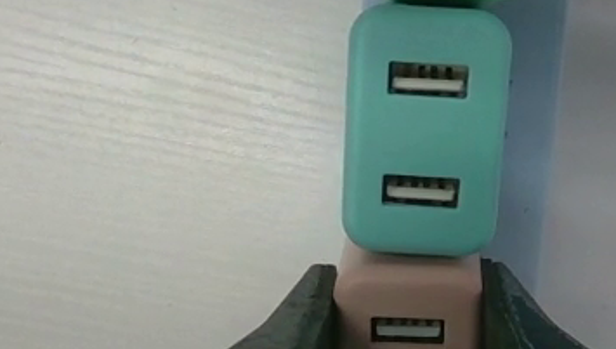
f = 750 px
Question: Report the depth value at the point at (394, 153). Tell me briefly.
Answer: It's roughly 11.9 cm from the lens.

Question: Is the point at (217, 0) at a shallower depth than the point at (427, 276)?
Answer: no

Question: How much farther from the viewer is the point at (235, 207) than the point at (398, 66)? Tell me briefly.
Answer: The point at (235, 207) is 8.5 cm farther back.

Question: How far back from the lens is the point at (266, 292)? Tell me briefly.
Answer: Roughly 20.7 cm.

Question: Let me know the depth of the point at (13, 330). Tell me briefly.
Answer: Estimated at 22.0 cm.

Question: dist the point at (394, 153) to the point at (13, 330)? Tell me briefly.
Answer: It's about 14.7 cm.

Question: how far between the point at (235, 207) and the point at (398, 66)
Tell me briefly.
Answer: That's roughly 9.4 cm.

